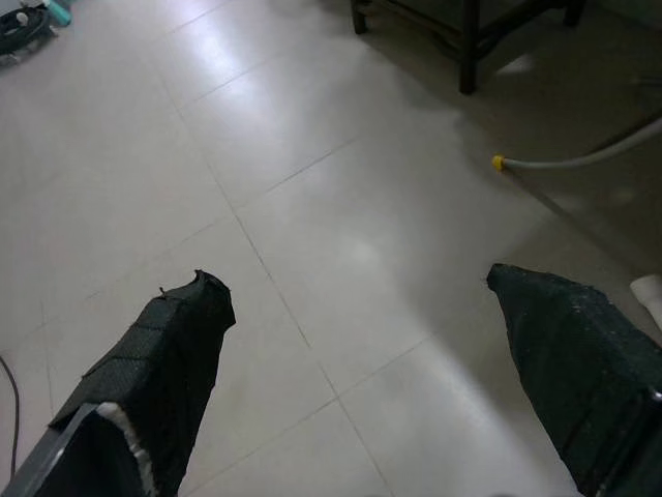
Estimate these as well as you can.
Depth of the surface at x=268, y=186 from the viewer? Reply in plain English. Its depth is about 117.7 cm.
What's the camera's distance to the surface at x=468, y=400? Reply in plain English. It's 79.4 cm away.
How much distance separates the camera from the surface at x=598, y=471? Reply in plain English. The depth is 6.7 cm.
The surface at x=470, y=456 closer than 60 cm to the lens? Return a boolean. False
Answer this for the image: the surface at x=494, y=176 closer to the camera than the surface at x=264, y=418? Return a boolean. False
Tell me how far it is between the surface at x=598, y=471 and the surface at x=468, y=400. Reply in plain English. I get 79.2 cm.
